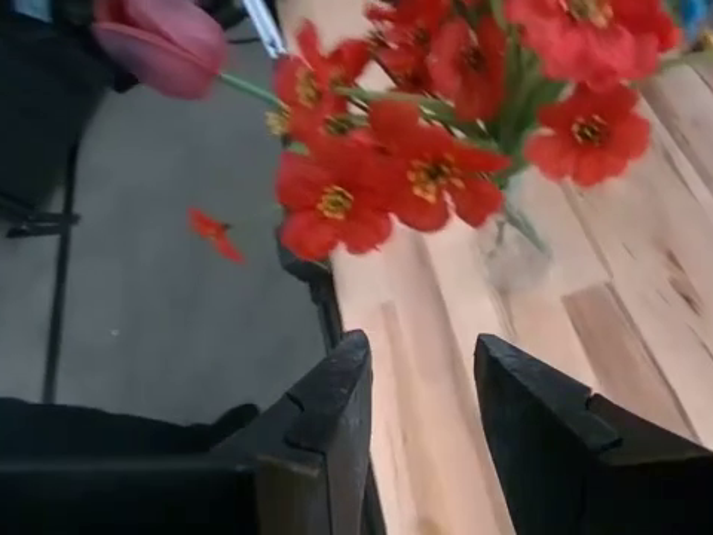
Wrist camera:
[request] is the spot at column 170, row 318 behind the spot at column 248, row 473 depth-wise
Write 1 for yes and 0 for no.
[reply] 1
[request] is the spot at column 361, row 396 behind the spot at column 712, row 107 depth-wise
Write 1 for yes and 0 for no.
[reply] 0
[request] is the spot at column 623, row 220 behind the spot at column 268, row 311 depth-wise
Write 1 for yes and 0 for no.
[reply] 0
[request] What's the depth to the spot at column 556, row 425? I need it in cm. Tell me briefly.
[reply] Looks like 6.5 centimeters.
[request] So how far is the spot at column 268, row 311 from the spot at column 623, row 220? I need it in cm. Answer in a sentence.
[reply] I get 124.3 centimeters.
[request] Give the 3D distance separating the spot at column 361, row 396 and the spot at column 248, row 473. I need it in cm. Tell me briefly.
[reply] Estimated: 4.9 centimeters.
